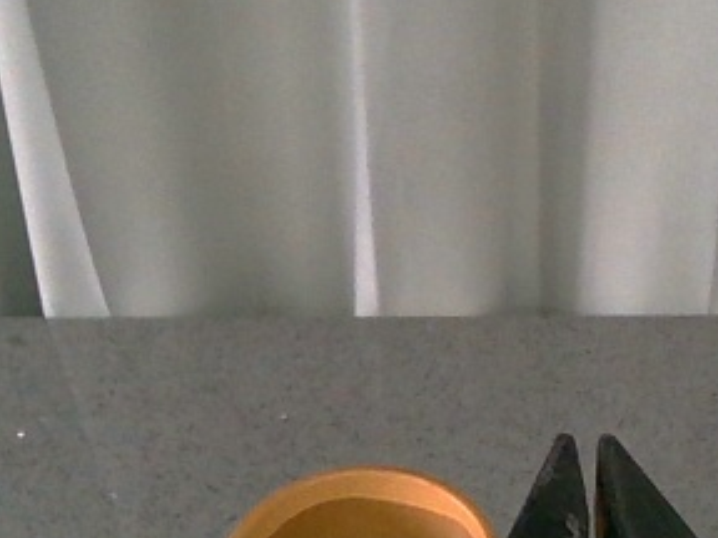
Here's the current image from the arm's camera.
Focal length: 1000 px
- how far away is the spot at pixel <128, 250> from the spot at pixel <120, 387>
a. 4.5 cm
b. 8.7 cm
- b
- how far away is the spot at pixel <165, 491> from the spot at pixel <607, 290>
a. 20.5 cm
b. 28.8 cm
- b
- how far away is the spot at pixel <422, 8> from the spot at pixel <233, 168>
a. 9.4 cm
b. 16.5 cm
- b
